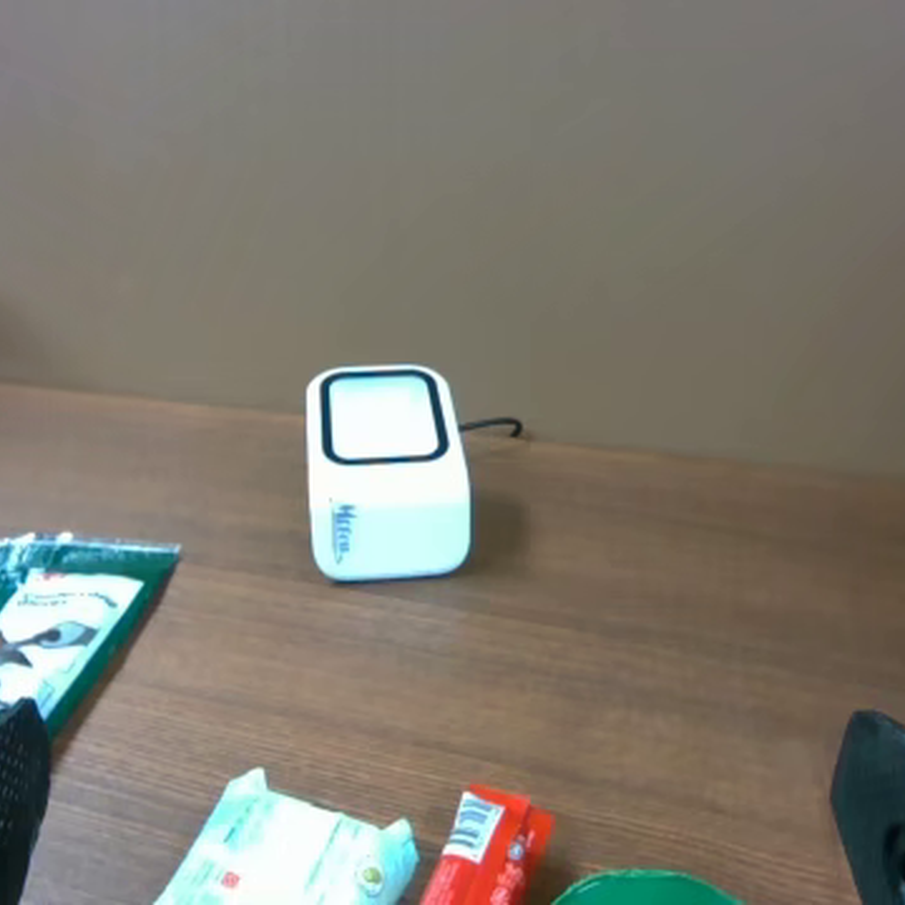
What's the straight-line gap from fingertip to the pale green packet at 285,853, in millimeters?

201 millimeters, roughly.

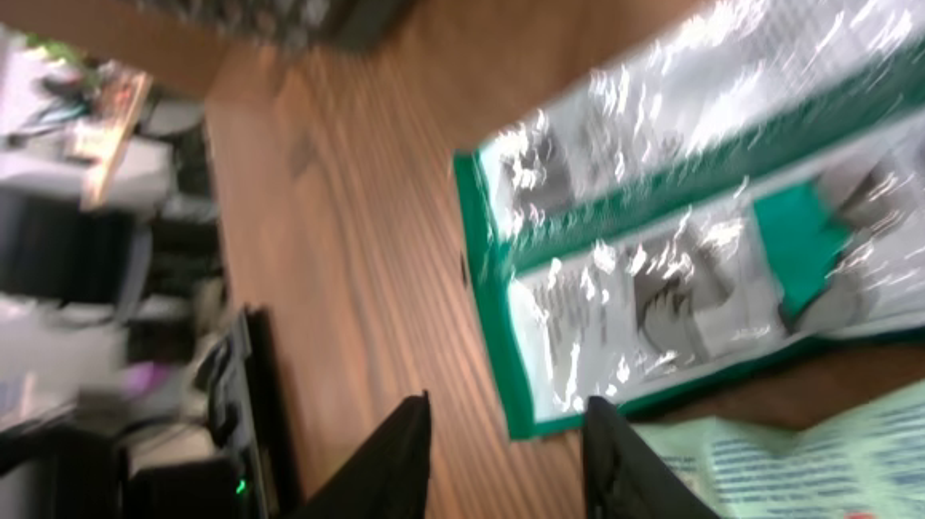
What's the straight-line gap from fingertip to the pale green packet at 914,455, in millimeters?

104 millimeters, roughly.

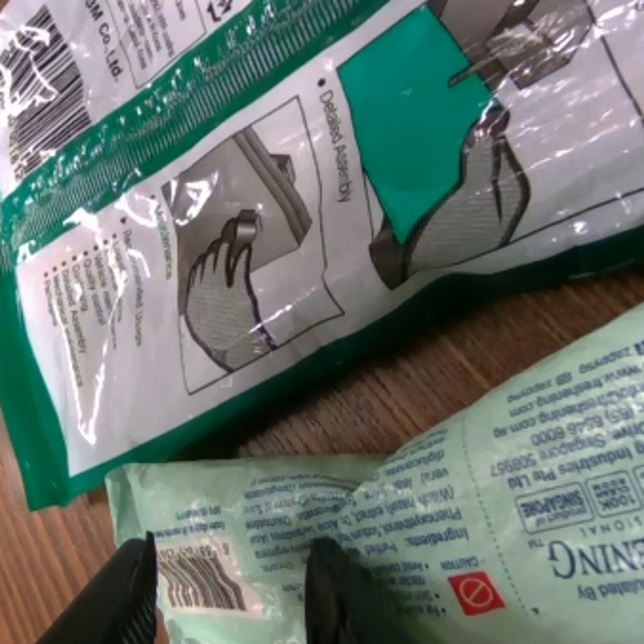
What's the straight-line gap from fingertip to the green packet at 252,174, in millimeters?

73 millimeters, roughly.

